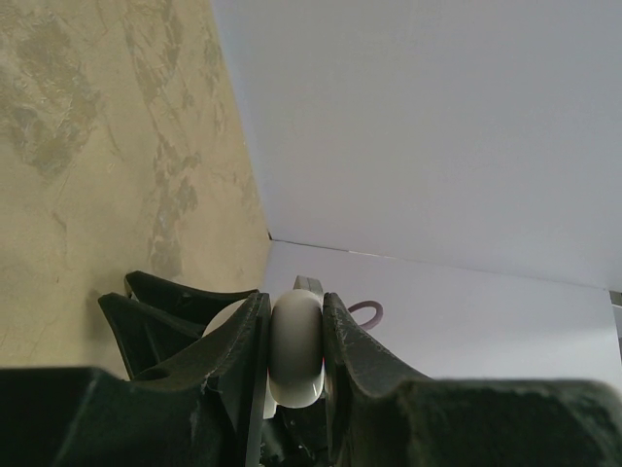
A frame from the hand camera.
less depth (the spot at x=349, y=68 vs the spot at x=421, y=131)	The spot at x=349, y=68.
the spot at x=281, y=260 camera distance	1034 millimetres.
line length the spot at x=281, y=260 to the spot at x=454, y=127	591 millimetres.
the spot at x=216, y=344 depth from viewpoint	91 millimetres.
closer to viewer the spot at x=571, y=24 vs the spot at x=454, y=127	The spot at x=571, y=24.
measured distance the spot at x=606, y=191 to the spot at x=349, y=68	512 millimetres.
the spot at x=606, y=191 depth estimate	660 millimetres.
